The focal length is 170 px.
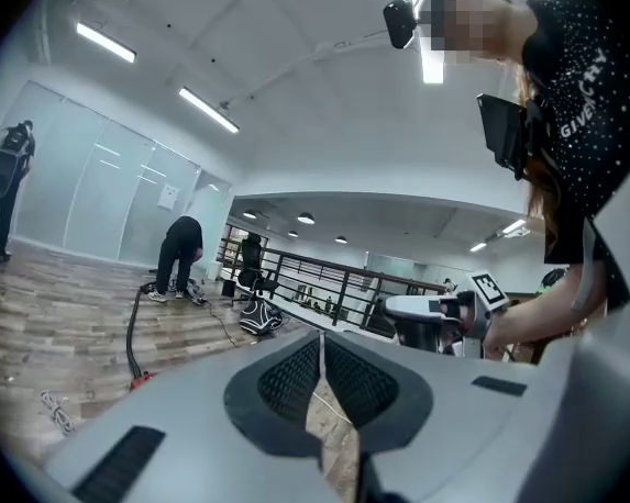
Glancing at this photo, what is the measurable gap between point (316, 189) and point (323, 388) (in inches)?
111.14

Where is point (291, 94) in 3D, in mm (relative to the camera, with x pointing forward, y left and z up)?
(2373, 468, 2905)

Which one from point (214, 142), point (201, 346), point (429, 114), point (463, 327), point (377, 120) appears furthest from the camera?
point (214, 142)

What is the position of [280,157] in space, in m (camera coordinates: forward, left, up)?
(3.517, 0.810, 2.182)

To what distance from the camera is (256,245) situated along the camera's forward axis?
2698mm

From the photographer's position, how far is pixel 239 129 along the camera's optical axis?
2466mm

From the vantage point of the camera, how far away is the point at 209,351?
1.142m

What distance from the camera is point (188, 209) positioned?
3203 mm

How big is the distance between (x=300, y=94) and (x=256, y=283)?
3372mm

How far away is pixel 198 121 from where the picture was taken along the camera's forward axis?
2.678 meters

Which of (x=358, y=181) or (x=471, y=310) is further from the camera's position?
(x=358, y=181)

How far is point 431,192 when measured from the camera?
1930mm

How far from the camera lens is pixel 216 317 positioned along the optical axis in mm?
1785

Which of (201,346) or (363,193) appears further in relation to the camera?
(363,193)

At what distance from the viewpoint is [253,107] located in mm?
2713

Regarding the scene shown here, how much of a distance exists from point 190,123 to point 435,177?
482.9cm

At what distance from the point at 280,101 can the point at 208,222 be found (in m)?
3.164

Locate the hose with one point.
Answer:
(130, 328)
